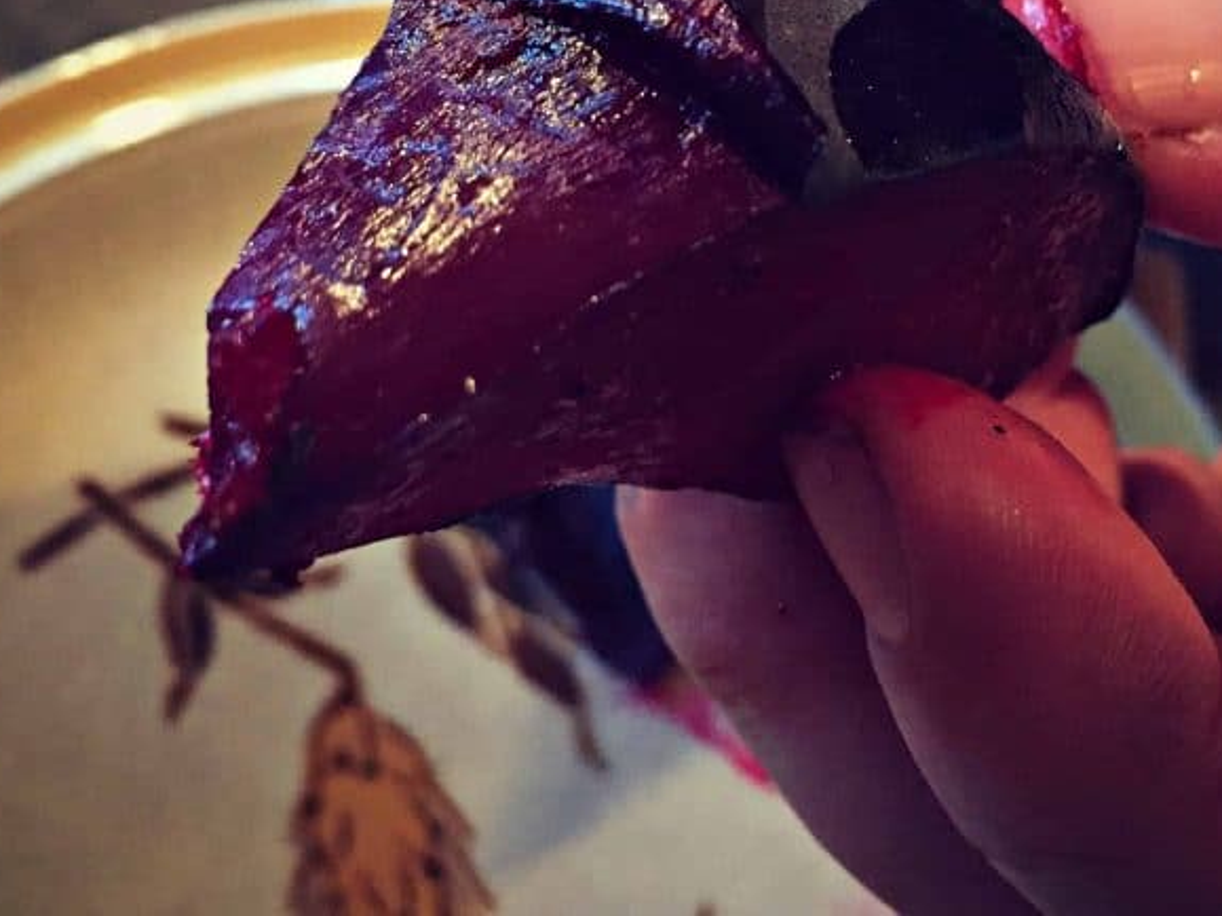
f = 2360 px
(1) Tell me how far into the scene the beet located at (646,235) sits, measured from the camera. Answer in a sentence.
Solution: Measured from the camera, the beet located at (646,235) is 14.8 cm away.
